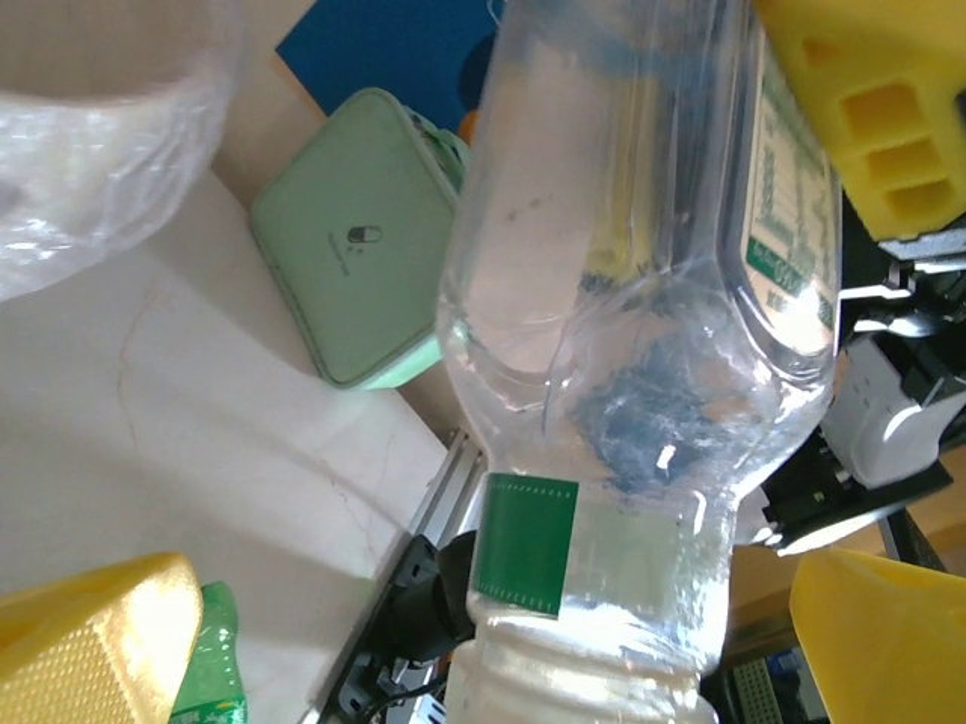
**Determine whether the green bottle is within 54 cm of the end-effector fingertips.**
yes

